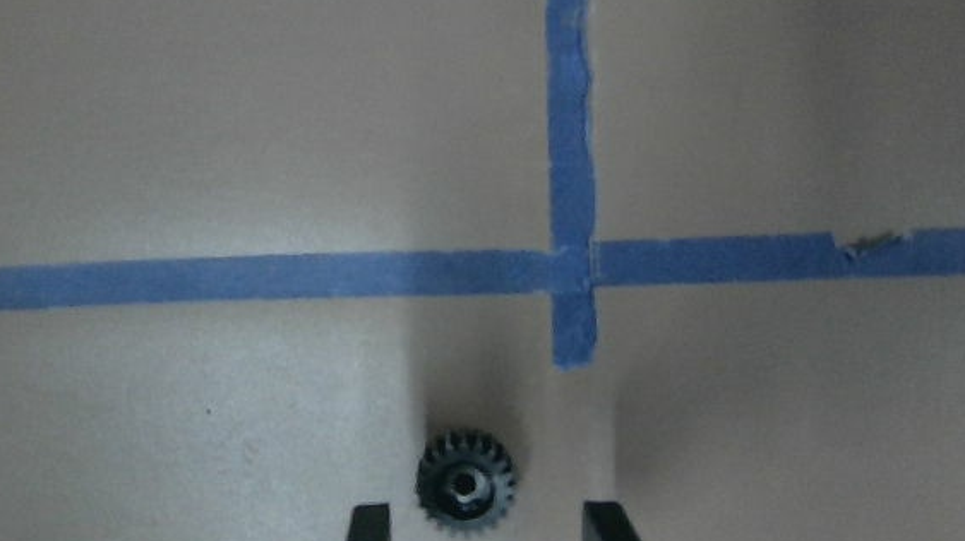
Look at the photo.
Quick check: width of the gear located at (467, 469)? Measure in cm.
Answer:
around 2.2 cm
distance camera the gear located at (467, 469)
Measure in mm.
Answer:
around 175 mm
